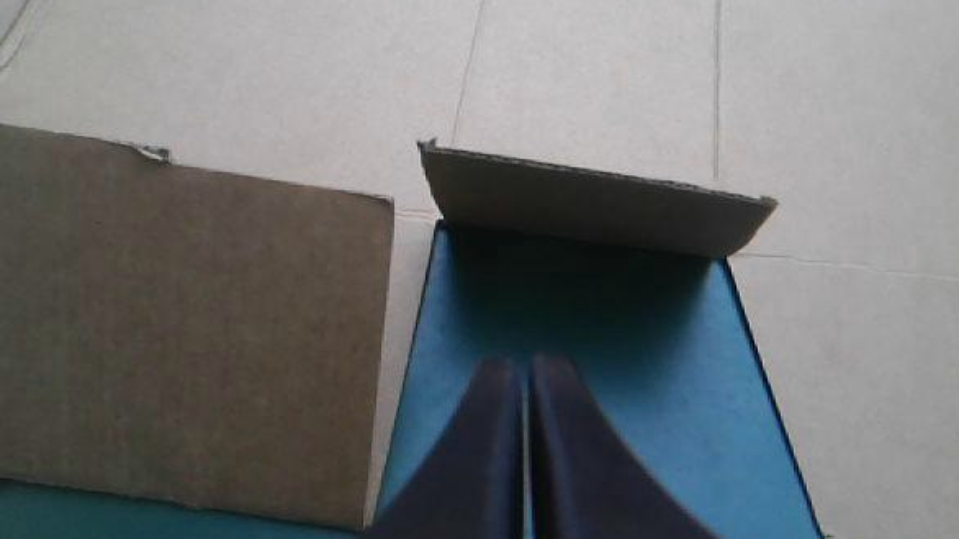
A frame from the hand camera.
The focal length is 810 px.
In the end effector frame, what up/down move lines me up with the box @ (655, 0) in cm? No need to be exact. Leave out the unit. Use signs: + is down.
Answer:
-3
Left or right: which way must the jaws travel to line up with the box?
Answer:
right
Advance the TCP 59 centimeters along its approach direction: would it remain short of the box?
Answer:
no
